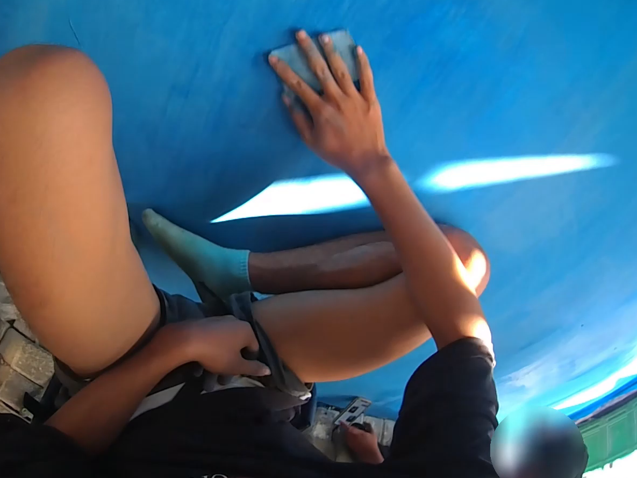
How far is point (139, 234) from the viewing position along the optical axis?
56.8 centimetres

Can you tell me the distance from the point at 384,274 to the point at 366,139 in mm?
179

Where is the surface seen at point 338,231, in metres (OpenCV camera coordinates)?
(0.032, -0.012, 0.530)

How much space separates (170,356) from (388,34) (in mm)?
425

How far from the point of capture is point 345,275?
18.65 inches

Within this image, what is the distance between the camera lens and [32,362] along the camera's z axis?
624 mm

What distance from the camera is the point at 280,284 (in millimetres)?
517

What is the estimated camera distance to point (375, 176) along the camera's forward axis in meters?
0.37

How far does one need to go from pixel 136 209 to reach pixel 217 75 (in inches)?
12.47

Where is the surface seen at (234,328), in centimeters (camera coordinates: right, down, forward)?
(-9.5, 10.5, 36.7)

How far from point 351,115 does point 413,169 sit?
0.401 feet

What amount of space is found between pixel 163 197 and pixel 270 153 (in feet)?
0.72

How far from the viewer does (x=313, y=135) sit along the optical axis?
0.38 m

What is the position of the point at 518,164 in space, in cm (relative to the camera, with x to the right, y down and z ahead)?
(29.2, -9.7, 40.2)

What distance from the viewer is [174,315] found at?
1.293 feet

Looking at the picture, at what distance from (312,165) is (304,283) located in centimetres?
17.6

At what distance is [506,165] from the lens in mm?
406

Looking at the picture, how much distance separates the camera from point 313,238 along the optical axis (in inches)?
21.30
